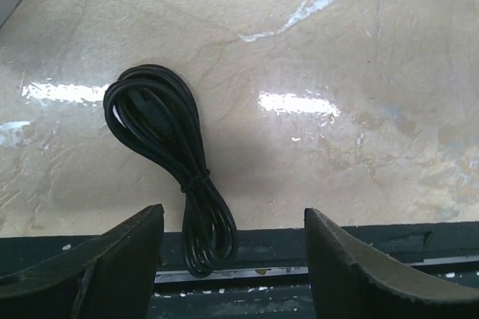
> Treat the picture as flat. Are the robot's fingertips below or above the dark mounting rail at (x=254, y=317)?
above
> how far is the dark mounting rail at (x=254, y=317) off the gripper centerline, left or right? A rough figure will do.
right: 0.01 m
